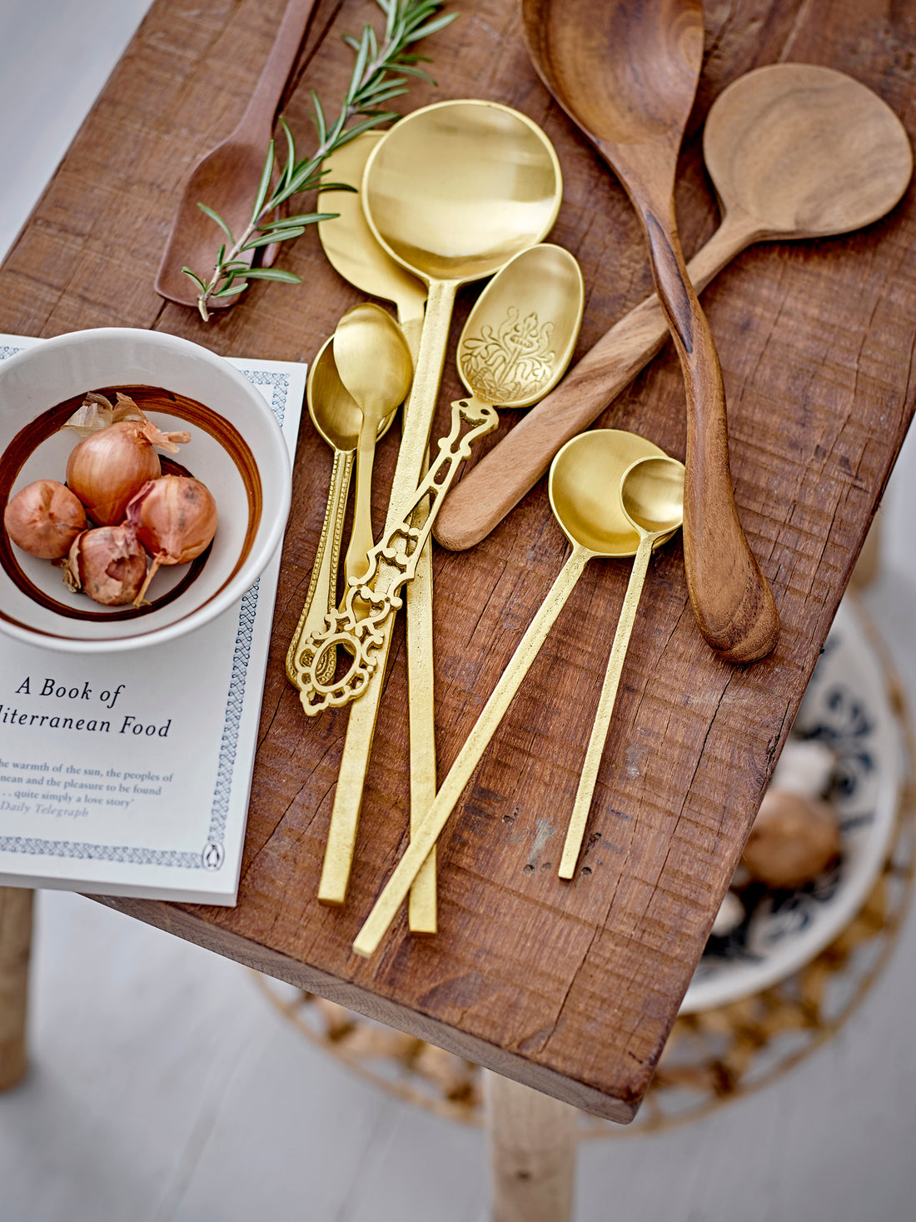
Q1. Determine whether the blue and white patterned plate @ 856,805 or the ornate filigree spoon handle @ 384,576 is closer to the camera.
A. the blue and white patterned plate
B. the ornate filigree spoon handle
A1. B

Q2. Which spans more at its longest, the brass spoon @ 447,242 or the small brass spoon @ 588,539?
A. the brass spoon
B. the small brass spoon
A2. A

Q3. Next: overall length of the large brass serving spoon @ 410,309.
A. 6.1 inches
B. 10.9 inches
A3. B

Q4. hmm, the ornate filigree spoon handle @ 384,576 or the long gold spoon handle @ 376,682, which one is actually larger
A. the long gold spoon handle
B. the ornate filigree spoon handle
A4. A

